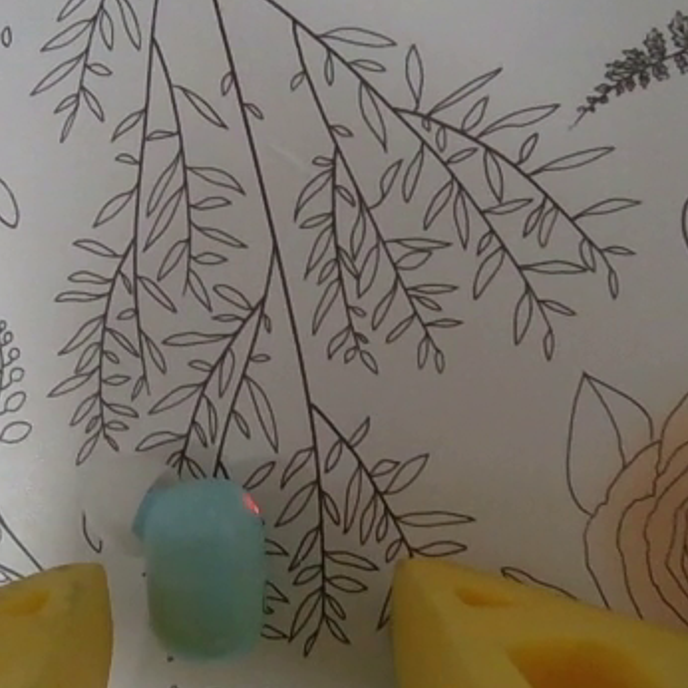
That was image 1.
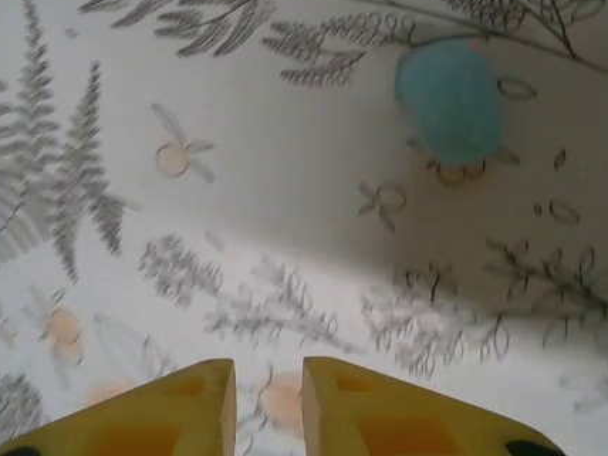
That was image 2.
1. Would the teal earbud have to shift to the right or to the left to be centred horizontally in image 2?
left
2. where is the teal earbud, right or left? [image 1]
left
